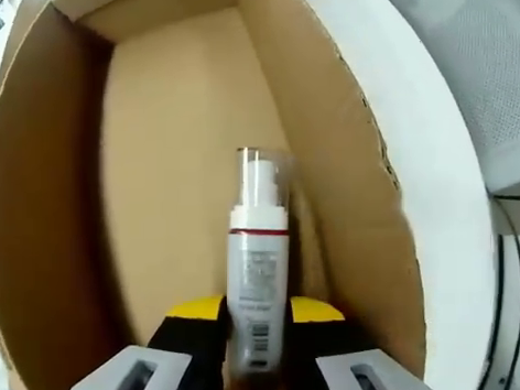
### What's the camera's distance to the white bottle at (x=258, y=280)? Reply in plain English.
The white bottle at (x=258, y=280) sits 0.092 m from the camera.

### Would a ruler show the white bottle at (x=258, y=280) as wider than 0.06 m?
No.

